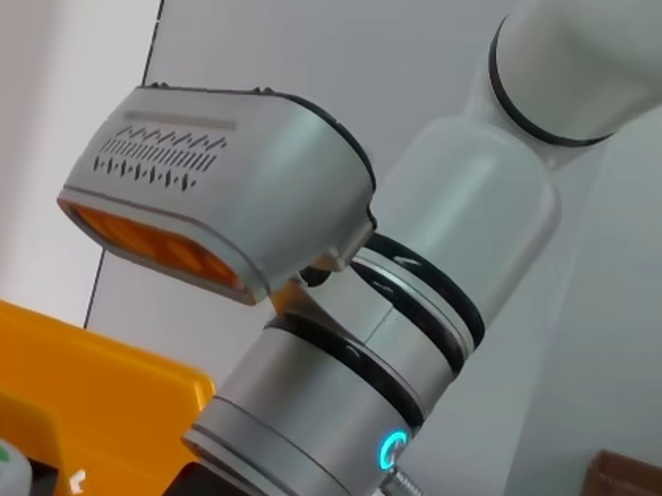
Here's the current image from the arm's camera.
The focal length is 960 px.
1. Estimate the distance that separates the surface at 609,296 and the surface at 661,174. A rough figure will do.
1 ft
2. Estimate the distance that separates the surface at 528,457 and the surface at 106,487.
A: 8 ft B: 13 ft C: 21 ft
A
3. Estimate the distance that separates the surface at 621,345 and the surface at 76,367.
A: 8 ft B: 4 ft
A
